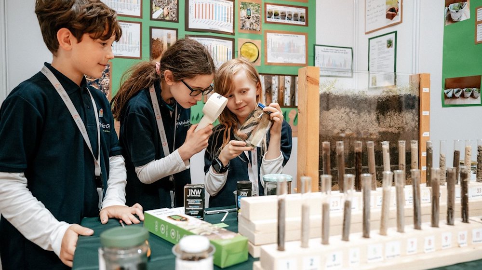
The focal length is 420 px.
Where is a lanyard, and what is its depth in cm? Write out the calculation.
Location: (78, 119)
Edges: (44, 65), (102, 186)
Apparent size = √((102 - 44)² + (186 - 65)²) = 134 px
Actual size ≈ 40.5 cm
Distance from the camera = focal length × actual size / apparent size = 420 × 40.5 / 134 = 126.9 cm
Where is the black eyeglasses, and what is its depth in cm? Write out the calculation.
Location: (198, 90)
Edges: (180, 81), (210, 91)
Apparent size = √((210 - 180)² + (91 - 81)²) = 32 px
Actual size ≈ 11.9 cm
Distance from the camera = focal length × actual size / apparent size = 420 × 11.9 / 32 = 156.2 cm
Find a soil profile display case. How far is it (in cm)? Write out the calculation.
Location: (362, 119)
Edges: (299, 123), (429, 114)
Apparent size = √((429 - 299)² + (123 - 114)²) = 130 px
Actual size ≈ 47.3 cm
Distance from the camera = focal length × actual size / apparent size = 420 × 47.3 / 130 = 152.8 cm
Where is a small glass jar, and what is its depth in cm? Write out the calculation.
Location: (254, 127)
Edges: (245, 141), (265, 106)
Apparent size = √((265 - 245)² + (141 - 106)²) = 40 px
Actual size ≈ 14.4 cm
Distance from the camera = focal length × actual size / apparent size = 420 × 14.4 / 40 = 151.2 cm
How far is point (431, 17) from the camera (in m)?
2.06
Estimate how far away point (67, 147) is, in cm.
124.1
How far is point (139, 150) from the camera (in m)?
1.49
